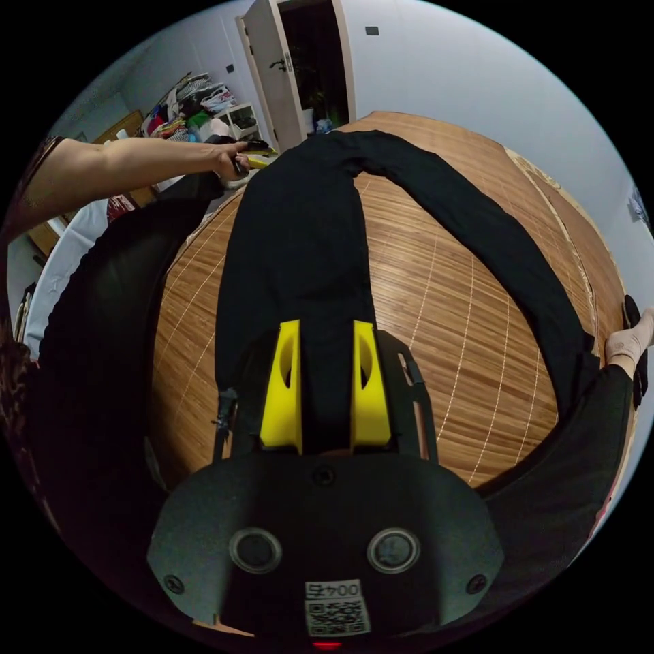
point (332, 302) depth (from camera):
0.340 metres
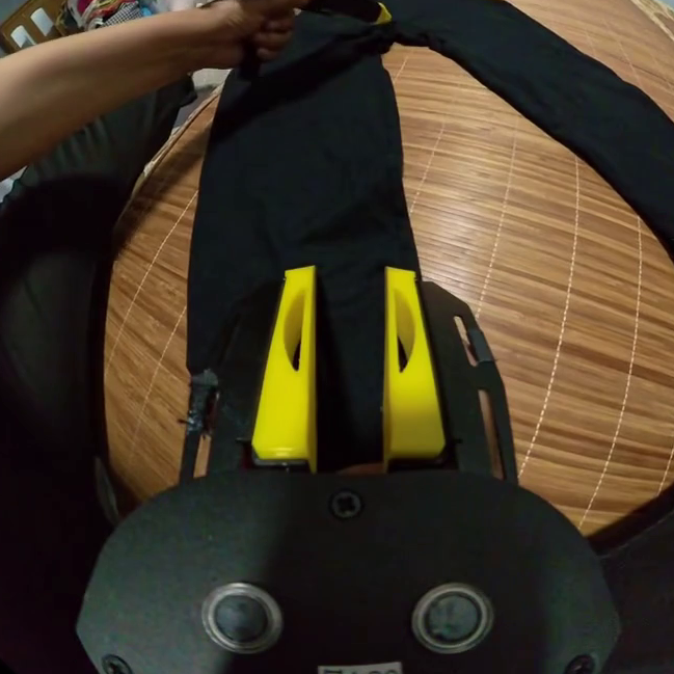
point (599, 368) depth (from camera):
0.235 metres
